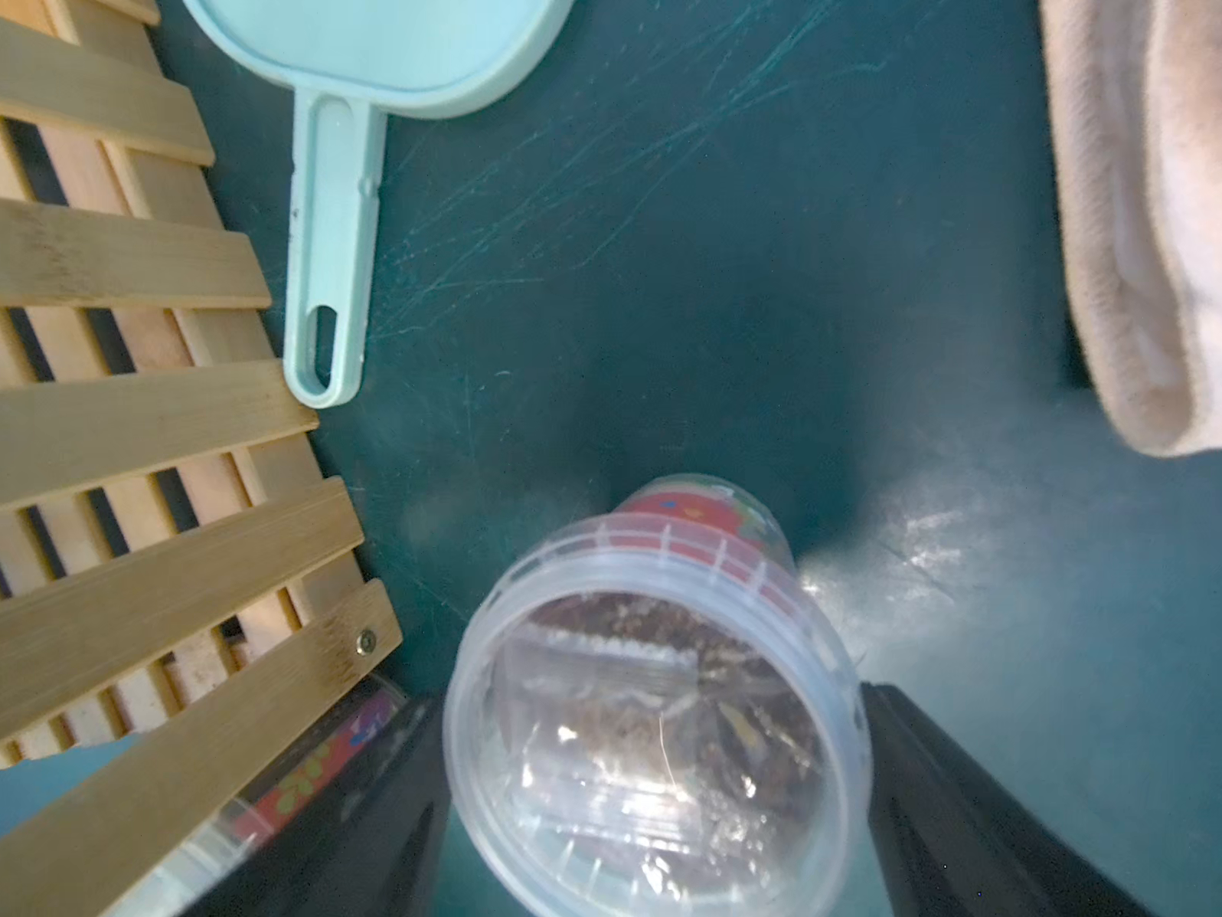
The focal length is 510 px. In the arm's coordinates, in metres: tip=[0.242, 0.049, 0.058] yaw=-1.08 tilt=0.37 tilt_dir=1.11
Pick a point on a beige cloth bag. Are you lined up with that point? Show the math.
Beige cloth bag: pixel (1216, 103)
Going straight down, the gripper lands at: (691, 593)
Offset right in the image ≈ 0.096 m
Offset up in the image ≈ 0.106 m
Image right, in the arm's axes = (cos(yaw), sin(yaw)) = (cos(-1.08), sin(-1.08)) = (0.471, -0.882)
Image up, in the arm's axes = (-sin(yaw), cos(yaw)) = (0.882, 0.471)
Move = offset right × image right + offset up × image up = 0.096 × (0.471, -0.882) + 0.106 × (0.882, 0.471) = (0.139, -0.035) m
Target = tip + move = (0.242, 0.049) + (0.139, -0.035) = (0.381, 0.014) m
Distance to move = √(0.139² + (-0.035)²) = 0.143 m
Lined up (within 0.02 m)? 0.143 ≥ 0.02, so no
